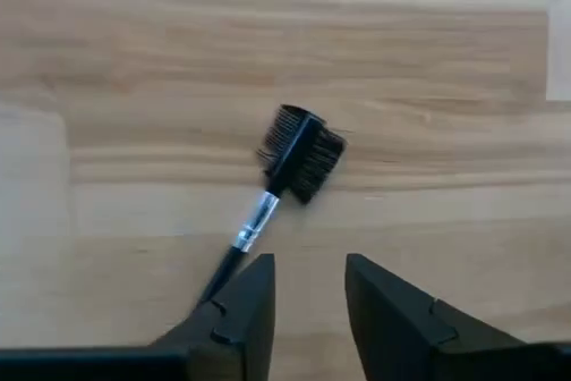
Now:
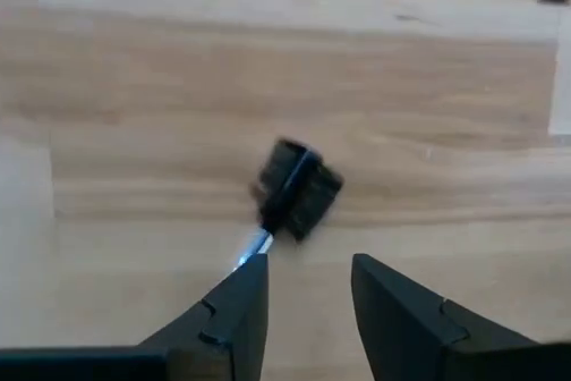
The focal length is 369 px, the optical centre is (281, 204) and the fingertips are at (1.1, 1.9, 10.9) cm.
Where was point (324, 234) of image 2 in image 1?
[329, 197]
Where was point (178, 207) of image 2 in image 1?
[185, 172]
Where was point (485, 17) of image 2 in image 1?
out of view
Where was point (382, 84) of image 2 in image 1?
[379, 52]
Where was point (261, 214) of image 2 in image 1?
[266, 178]
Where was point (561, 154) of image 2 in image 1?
[560, 120]
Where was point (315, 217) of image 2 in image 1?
[319, 180]
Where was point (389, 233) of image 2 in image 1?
[392, 196]
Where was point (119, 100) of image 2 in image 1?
[127, 70]
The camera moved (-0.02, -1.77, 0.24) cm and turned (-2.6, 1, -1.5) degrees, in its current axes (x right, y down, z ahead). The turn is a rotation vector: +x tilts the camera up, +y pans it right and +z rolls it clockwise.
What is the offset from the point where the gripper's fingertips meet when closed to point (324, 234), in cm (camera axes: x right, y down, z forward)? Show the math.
Same point in image 1: (329, 197)
Lens distortion: small
With the camera's turn undone = (329, 197) rotated by (2.6, -1, 1.5) degrees = (323, 181)
Shift in y = 181 − 234 = -53 px
Pixels from centre = 181 − 204 = -23 px
Depth = (focal length × move down − pixels from centre × move ahead) ÷ shift = (369 × (-1.77) − (-23) × 0.24) ÷ (-53) = (-653.13 − (-5.52)) ÷ (-53) = -647.61 ÷ (-53) = 12.2 cm
Right of the camera = (x − centre x) × depth ÷ focal length = (324 − 281) × 12.2 ÷ 369 = 1.4 cm
Down from the camera = (y − centre y) × depth ÷ focal length = (234 − 204) × 12.2 ÷ 369 = 1.0 cm
Offset = (right, down, depth) − fingertips = (1.4, 1.0, 12.2) − (1.1, 1.9, 10.9) = (0.3, -0.9, 1.3) cm
Between the fingers? no
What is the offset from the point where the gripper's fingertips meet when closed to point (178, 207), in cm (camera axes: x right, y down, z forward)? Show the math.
Same point in image 1: (185, 172)
Lens distortion: small
With the camera's turn undone = (185, 172) rotated by (2.6, -1, 1.5) degrees = (179, 152)
Shift in y = 152 − 207 = -55 px
Pixels from centre = 152 − 204 = -52 px
Depth = (focal length × move down − pixels from centre × move ahead) ÷ shift = (369 × (-1.77) − (-52) × 0.24) ÷ (-55) = (-653.13 − (-12.48)) ÷ (-55) = -640.65 ÷ (-55) = 11.6 cm
Right of the camera = (x − centre x) × depth ÷ focal length = (178 − 281) × 11.6 ÷ 369 = -3.2 cm
Down from the camera = (y − centre y) × depth ÷ focal length = (207 − 204) × 11.6 ÷ 369 = 0.1 cm
Offset = (right, down, depth) − fingertips = (-3.2, 0.1, 11.6) − (1.1, 1.9, 10.9) = (-4.3, -1.8, 0.7) cm
Between the fingers? maybe
